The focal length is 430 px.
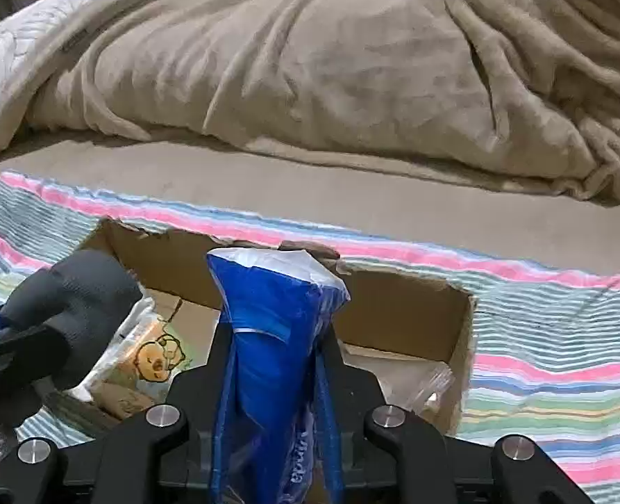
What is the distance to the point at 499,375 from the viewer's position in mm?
242

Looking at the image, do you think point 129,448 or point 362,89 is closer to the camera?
point 129,448

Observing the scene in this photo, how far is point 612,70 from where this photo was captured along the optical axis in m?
0.320

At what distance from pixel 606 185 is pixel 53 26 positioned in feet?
2.568

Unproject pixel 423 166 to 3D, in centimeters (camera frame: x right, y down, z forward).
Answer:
(12.1, -8.9, 43.7)

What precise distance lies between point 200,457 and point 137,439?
13 millimetres

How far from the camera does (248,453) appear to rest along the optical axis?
0.103 metres

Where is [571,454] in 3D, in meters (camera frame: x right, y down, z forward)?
(0.146, 0.113, 0.184)

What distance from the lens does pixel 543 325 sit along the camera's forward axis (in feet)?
0.877

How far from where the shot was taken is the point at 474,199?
0.411m

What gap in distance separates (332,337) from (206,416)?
0.136 ft

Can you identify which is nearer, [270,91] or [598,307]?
[598,307]

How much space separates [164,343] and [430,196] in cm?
29.7

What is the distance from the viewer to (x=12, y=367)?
0.114 m

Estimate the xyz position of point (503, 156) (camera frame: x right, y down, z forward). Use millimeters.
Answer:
(196, -92, 393)

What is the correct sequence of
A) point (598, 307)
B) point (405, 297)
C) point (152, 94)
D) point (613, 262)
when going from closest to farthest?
point (405, 297) < point (598, 307) < point (613, 262) < point (152, 94)

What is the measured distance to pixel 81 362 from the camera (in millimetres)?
144

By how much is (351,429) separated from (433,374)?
12.8 cm

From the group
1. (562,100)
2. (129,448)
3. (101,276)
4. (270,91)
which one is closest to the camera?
(129,448)

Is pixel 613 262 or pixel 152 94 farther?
pixel 152 94

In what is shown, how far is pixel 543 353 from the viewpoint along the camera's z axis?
0.256m

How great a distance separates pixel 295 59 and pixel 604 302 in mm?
378

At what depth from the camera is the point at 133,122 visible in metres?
0.539
